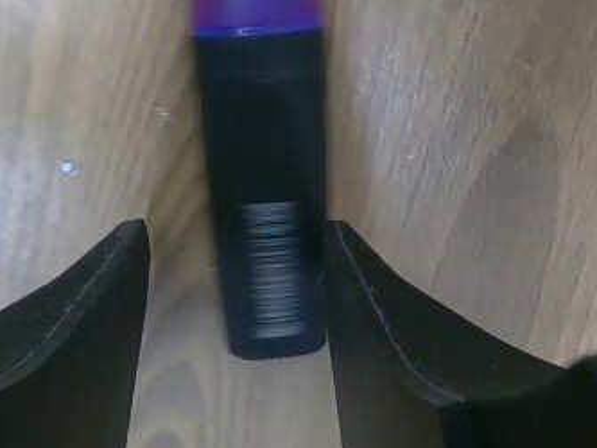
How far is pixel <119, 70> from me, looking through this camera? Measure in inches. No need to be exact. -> The depth is 6 in.
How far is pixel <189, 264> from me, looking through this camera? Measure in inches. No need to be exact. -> The depth is 6 in.
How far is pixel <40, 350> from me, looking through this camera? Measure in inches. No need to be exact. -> The depth is 3 in.
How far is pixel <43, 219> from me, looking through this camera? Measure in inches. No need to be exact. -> The depth is 6 in.
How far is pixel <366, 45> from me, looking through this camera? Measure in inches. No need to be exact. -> The depth is 6 in.
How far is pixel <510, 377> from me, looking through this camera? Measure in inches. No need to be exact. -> The depth is 3 in.
